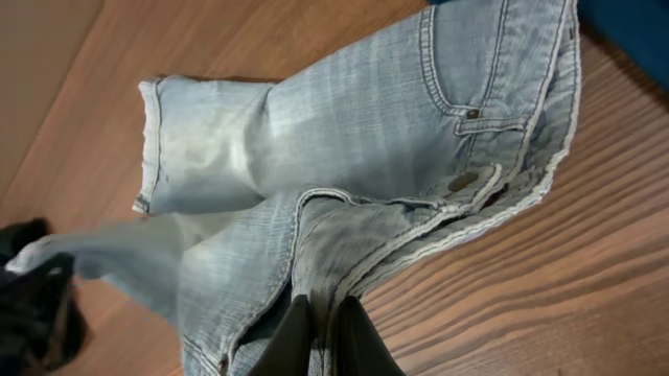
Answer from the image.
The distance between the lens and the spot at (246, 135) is 379 mm.
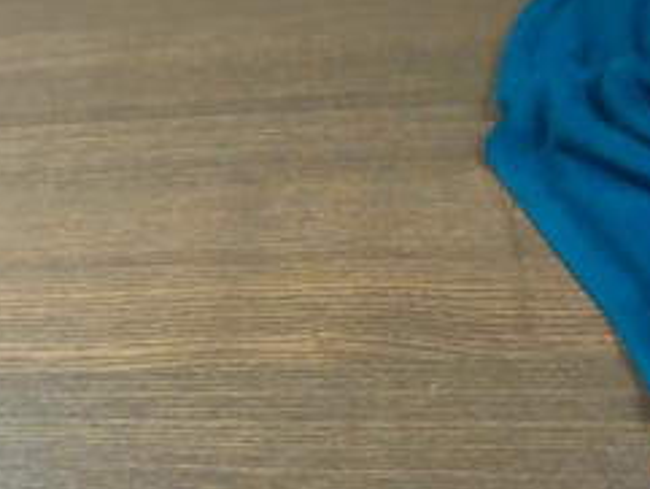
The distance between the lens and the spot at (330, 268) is 339 mm.
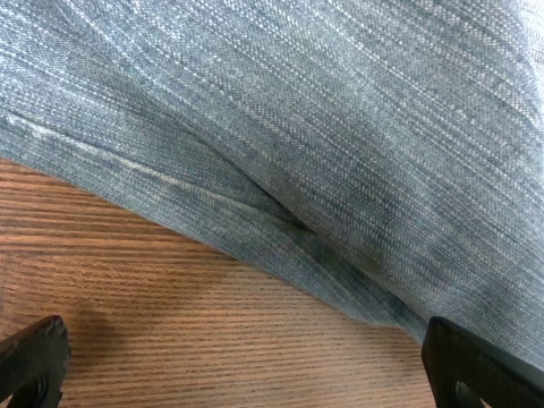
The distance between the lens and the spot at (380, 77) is 94 mm.
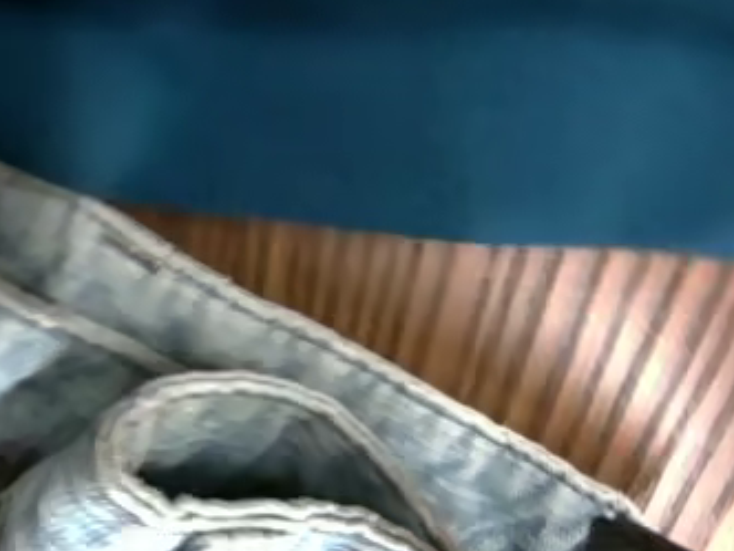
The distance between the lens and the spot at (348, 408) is 134 mm.
